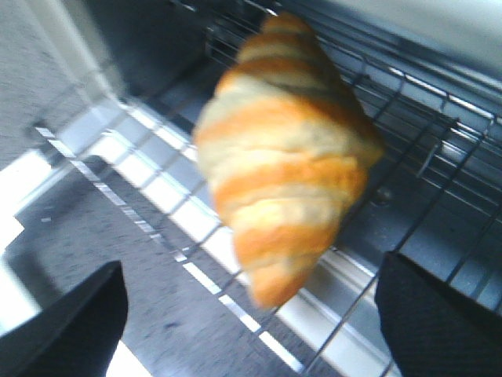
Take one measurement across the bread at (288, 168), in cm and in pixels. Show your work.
Physical size ≈ 8.4 cm
Opposite edges: (202, 111), (348, 208)
Size in the image = √((348 - 202)² + (208 - 111)²) = 175 px
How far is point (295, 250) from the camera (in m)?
0.159
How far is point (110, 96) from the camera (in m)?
0.275
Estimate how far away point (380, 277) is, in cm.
10.4
